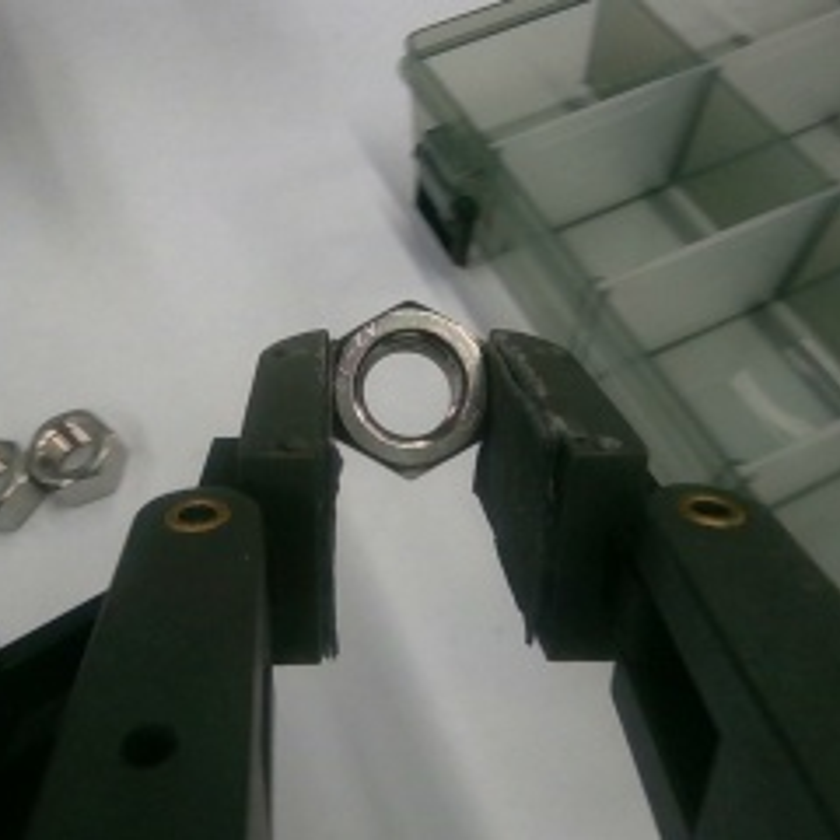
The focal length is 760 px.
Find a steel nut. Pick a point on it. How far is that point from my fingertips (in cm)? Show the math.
Where the fingertips would meet: pixel (415, 464), depth ≈ 11.2 cm
Steel nut: pixel (75, 463), depth ≈ 18.6 cm
Ahead = object depth − fingertip depth = 18.6 − 11.2 = 7.4 cm
Right of the fingertips ≈ -7.7 cm
Down from the fingertips ≈ 0.4 cm
Distance = √(ahead² + right² + down²) = √(7.4² + (-7.7)² + 0.4²) = 10.7 cm
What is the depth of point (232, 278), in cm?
22.6
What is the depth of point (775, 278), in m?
0.19
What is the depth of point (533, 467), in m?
0.08
